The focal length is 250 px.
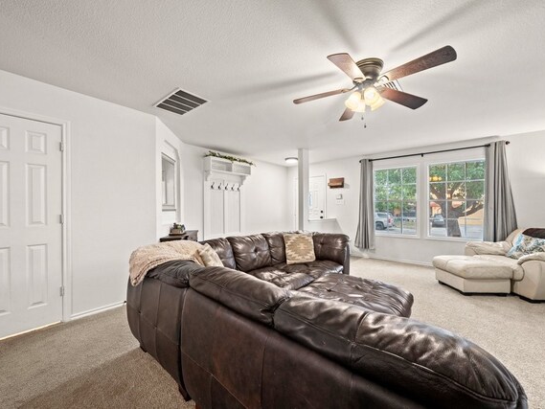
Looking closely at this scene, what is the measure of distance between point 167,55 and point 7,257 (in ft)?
7.44

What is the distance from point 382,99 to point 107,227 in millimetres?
3076

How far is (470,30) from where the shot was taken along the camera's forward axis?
5.47 feet

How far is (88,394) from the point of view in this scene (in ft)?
4.92

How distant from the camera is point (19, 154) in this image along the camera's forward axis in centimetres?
220

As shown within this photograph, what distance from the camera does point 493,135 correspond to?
13.8 feet

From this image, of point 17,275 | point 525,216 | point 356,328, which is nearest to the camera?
point 356,328

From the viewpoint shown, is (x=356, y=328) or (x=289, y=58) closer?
(x=356, y=328)

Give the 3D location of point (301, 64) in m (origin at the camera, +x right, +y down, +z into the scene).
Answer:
(0.23, -1.15, 2.02)

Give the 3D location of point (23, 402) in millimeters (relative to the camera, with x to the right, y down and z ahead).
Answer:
(-1507, 1198, 1440)

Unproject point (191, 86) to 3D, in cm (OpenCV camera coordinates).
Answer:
(-80, -115, 237)

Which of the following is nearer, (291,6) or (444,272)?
(291,6)

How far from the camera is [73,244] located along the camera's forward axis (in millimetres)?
2481

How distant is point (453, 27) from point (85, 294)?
393 cm

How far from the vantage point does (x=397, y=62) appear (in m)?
2.02

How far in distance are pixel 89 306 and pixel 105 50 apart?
2.49m

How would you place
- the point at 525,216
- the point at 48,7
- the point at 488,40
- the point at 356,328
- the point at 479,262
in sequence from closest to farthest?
1. the point at 356,328
2. the point at 48,7
3. the point at 488,40
4. the point at 479,262
5. the point at 525,216

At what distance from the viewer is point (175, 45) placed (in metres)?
1.77

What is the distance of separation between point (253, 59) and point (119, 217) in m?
2.27

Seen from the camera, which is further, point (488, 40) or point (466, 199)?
point (466, 199)

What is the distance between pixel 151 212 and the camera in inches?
122

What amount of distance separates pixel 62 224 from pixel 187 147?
7.92 feet

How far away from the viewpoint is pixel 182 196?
427 cm
